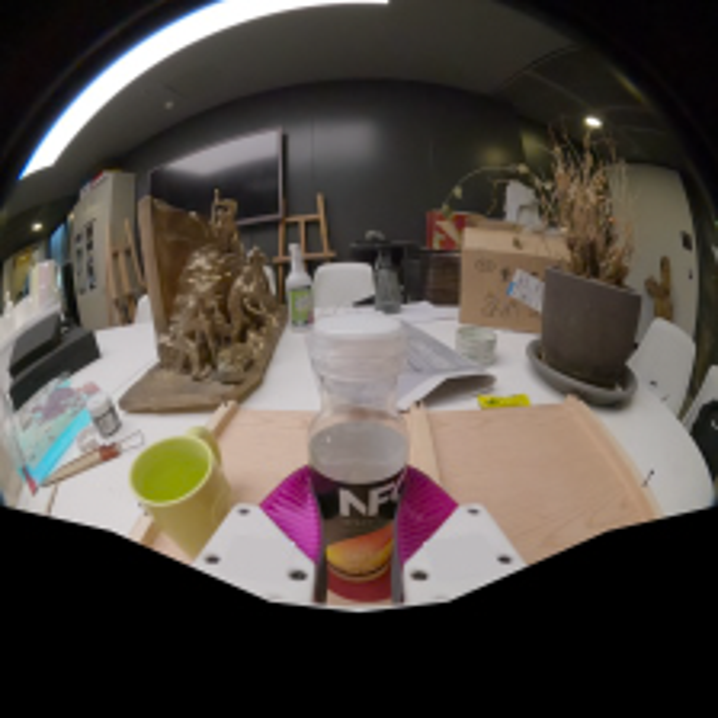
* **wooden model in view:** True.
* **dark wall (x, y):** (386, 145)
